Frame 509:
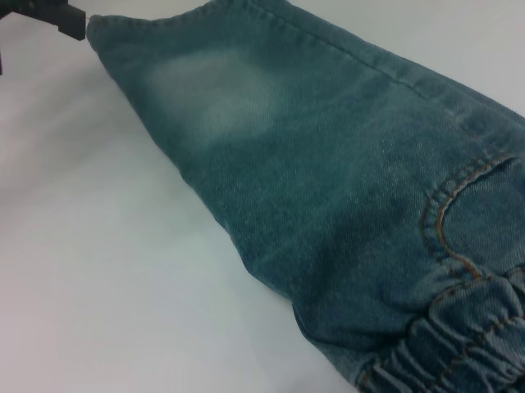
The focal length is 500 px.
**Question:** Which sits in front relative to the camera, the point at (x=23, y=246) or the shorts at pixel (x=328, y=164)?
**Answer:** Looking at the point at (x=23, y=246) and the shorts at pixel (x=328, y=164), what sits nearer the lens is the shorts at pixel (x=328, y=164).

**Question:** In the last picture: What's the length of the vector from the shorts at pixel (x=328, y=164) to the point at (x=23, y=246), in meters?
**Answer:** From the shorts at pixel (x=328, y=164) to the point at (x=23, y=246) it is 0.216 m.

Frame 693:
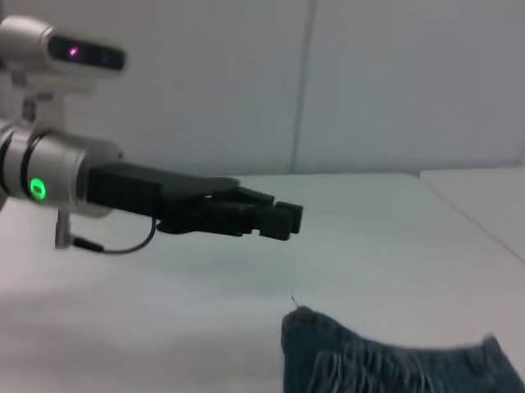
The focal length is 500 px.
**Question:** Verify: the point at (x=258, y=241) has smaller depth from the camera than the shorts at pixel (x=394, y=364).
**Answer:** no

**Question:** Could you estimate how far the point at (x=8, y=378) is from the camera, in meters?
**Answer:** Measured from the camera, the point at (x=8, y=378) is 0.366 m away.

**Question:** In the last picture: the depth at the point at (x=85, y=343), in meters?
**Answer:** From the lens, the point at (x=85, y=343) is about 0.398 m away.

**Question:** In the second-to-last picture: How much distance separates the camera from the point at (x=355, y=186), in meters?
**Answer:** Judging by eye, the point at (x=355, y=186) is 0.265 m from the camera.

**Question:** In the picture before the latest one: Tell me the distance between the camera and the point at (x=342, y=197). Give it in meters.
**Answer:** Judging by eye, the point at (x=342, y=197) is 0.264 m from the camera.

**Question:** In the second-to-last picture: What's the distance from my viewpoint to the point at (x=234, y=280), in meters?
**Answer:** Looking through the camera, the point at (x=234, y=280) is about 0.276 m away.

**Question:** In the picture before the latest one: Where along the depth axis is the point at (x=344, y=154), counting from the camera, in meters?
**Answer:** The estimated depth of the point at (x=344, y=154) from the camera is 0.294 m.

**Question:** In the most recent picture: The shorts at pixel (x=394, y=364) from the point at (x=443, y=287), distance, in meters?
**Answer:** Taking depth into account, the shorts at pixel (x=394, y=364) and the point at (x=443, y=287) are 0.146 m apart.

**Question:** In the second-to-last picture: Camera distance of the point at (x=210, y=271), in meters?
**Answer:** Looking through the camera, the point at (x=210, y=271) is about 0.285 m away.

